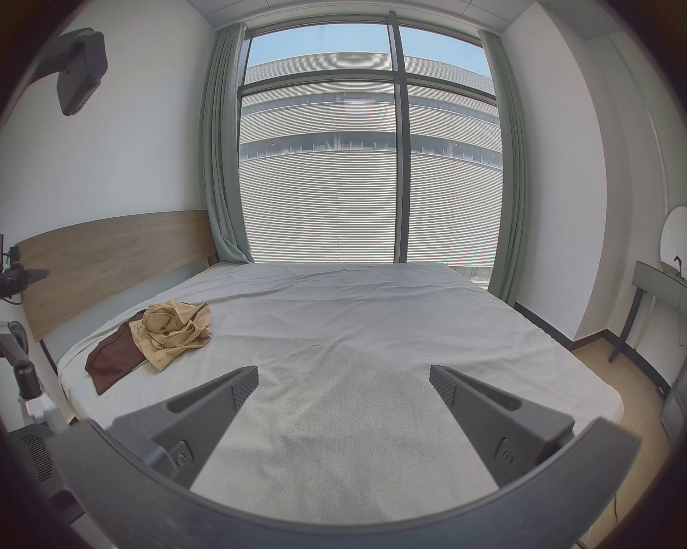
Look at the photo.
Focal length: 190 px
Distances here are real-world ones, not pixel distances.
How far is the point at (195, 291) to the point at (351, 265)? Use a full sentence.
Measured in 3D, the distance from the point at (195, 291) to the point at (351, 265) is 41 inches.

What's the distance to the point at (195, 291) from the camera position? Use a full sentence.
The range from the camera to the point at (195, 291) is 34 inches.

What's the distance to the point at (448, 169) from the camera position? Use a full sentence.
The camera is separated from the point at (448, 169) by 49 inches.

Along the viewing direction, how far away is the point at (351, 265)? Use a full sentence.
From the viewpoint of this photo, the point at (351, 265) is 54 inches away.

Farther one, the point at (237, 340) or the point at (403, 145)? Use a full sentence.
Of the point at (237, 340) and the point at (403, 145), the camera is farther from the point at (403, 145).

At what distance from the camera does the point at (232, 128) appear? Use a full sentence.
The z-distance from the camera to the point at (232, 128) is 44 inches.

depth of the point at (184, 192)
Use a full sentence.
The range from the camera to the point at (184, 192) is 44 inches.

